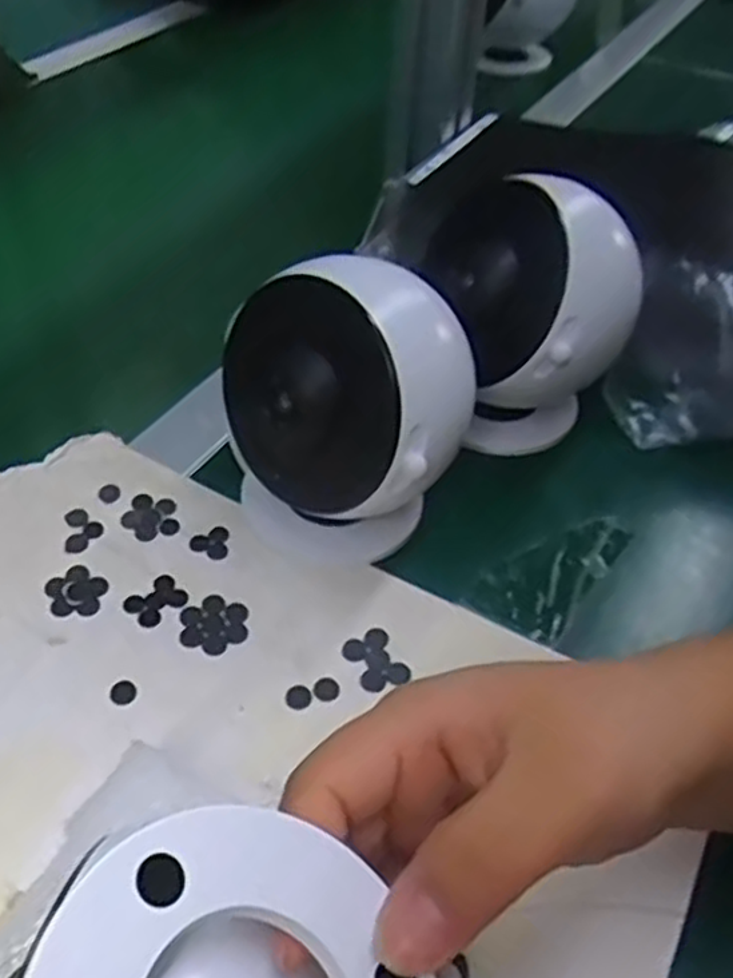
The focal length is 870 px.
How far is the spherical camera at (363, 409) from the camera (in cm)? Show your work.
Edges: (349, 253), (349, 562)
True span ≈ 13.3 cm
Apparent span = 562 - 253 = 309 px
Depth = focal length · true span / apparent span = 870 · 13.3 / 309 = 37.4 cm
